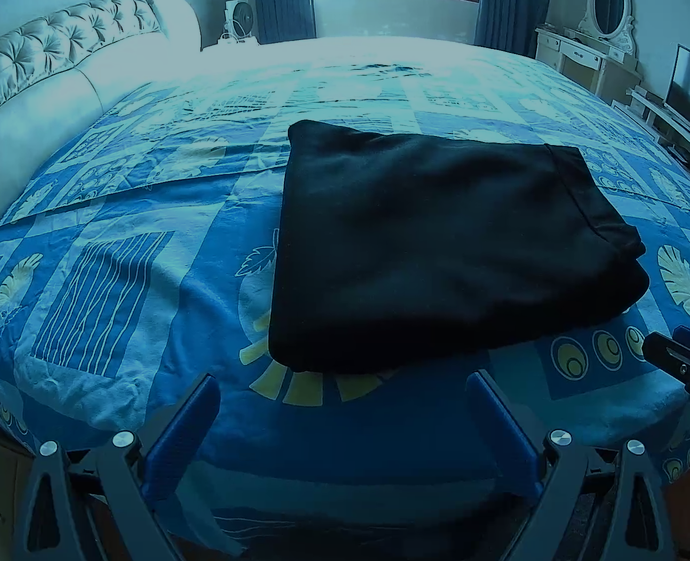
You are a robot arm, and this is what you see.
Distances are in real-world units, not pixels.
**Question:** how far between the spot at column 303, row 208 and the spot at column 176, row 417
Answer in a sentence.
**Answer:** Measured point to point, the spot at column 303, row 208 and the spot at column 176, row 417 are 143 mm apart.

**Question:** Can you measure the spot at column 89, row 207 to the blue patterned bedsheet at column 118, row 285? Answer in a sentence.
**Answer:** The actual distance between the spot at column 89, row 207 and the blue patterned bedsheet at column 118, row 285 is close to 232 mm.

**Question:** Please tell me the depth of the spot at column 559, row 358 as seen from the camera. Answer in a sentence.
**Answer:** From the lens, the spot at column 559, row 358 is about 170 mm away.

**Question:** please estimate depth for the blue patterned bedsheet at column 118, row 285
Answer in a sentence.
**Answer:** The blue patterned bedsheet at column 118, row 285 is at a depth of 230 mm.

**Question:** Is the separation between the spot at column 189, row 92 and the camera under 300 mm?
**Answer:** no

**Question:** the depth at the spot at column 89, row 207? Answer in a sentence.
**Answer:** The spot at column 89, row 207 lies at roughly 333 mm from the camera.

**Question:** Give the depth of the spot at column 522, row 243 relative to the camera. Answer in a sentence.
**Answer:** Judging by eye, the spot at column 522, row 243 is 180 mm from the camera.

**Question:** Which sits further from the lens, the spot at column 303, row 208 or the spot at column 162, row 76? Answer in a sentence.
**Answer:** Given the spot at column 162, row 76 and the spot at column 303, row 208, the farther one from the lens is the spot at column 162, row 76.

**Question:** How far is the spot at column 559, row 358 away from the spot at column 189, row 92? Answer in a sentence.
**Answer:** The straight-line distance between the spot at column 559, row 358 and the spot at column 189, row 92 is 954 mm.

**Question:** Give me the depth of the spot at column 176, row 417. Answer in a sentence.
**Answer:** Along the camera's viewing axis, the spot at column 176, row 417 is 77 mm out.

